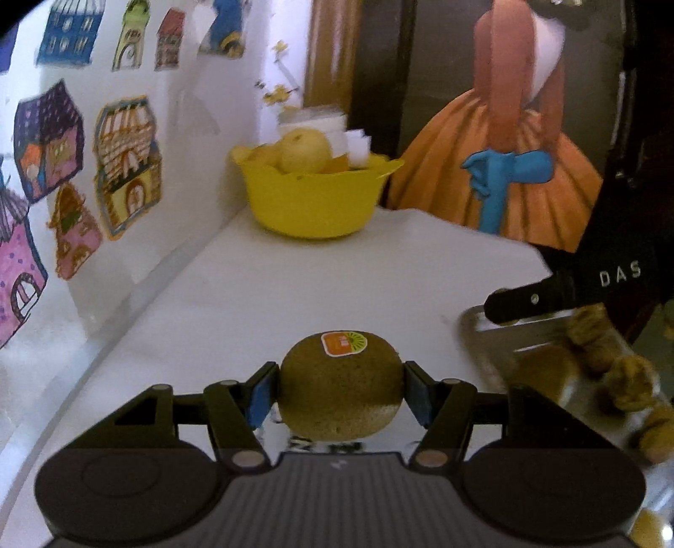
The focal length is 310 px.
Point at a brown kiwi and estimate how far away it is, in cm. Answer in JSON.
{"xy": [342, 398], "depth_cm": 12.7}
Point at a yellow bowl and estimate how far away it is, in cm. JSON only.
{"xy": [293, 204], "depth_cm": 33.1}
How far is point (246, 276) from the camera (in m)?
0.31
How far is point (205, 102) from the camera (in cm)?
27.3
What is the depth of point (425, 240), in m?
0.43
